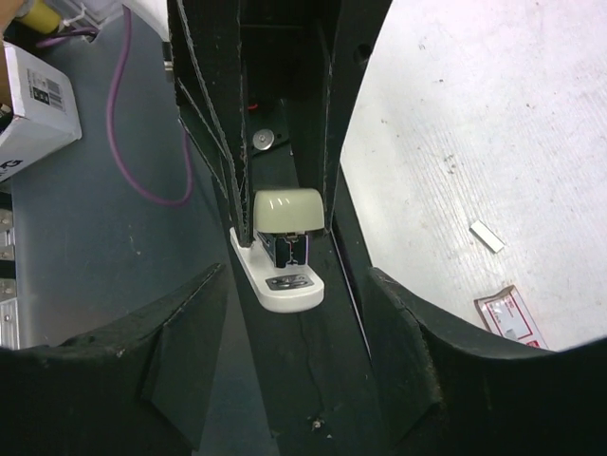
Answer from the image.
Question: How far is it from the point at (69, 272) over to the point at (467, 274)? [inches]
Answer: Roughly 21.7 in.

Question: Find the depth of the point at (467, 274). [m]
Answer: Around 0.388 m.

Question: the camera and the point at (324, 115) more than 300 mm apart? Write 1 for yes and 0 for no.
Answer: 0

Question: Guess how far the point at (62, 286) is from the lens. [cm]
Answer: About 55.8 cm.

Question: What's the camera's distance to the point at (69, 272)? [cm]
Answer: Looks like 55.9 cm.

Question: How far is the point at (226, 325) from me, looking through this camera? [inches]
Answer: About 18.2 in.

